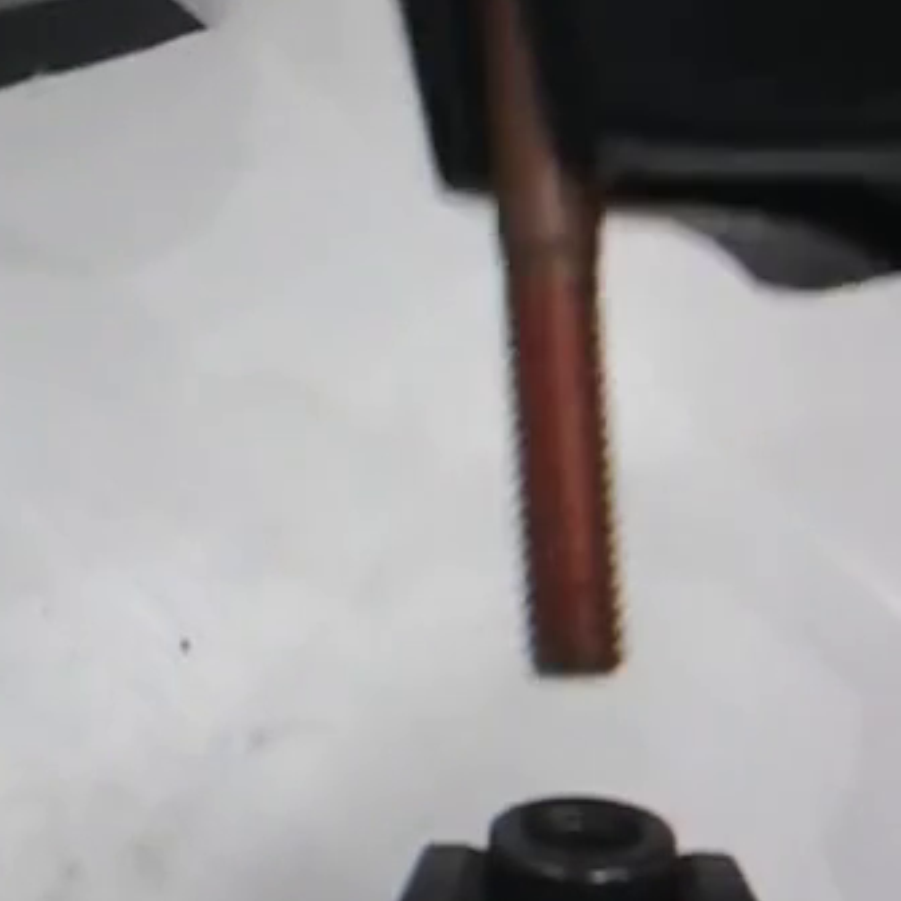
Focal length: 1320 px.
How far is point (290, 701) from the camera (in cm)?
43.6
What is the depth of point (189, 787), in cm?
39.5
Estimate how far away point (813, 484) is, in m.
0.620
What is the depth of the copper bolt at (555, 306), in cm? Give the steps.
Real size: about 5.6 cm
Opposite edges: (535, 61), (585, 673)
Size in pixels = sqrt((585 - 535)^2 + (673 - 61)^2) = 614 px
Distance from the camera = focal length * real size / size in pixels = 1320 * 5.6 / 614 = 12.0 cm
